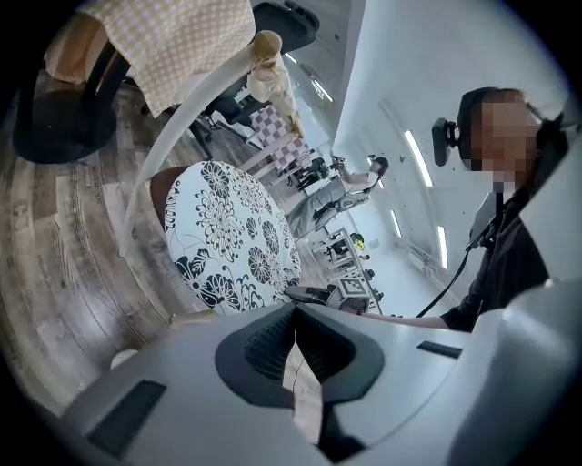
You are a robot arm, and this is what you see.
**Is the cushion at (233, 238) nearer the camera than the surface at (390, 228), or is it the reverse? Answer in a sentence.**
Of the cushion at (233, 238) and the surface at (390, 228), the shallower in depth is the cushion at (233, 238).

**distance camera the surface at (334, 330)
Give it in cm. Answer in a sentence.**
In camera coordinates, the surface at (334, 330) has a depth of 6.5 centimeters.

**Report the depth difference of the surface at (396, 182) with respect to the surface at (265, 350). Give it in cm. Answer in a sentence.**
The range offset of the surface at (396, 182) beyond the surface at (265, 350) is 350.8 centimeters.

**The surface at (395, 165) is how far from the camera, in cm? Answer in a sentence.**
From where the picture was taken, the surface at (395, 165) is about 327.4 centimeters away.

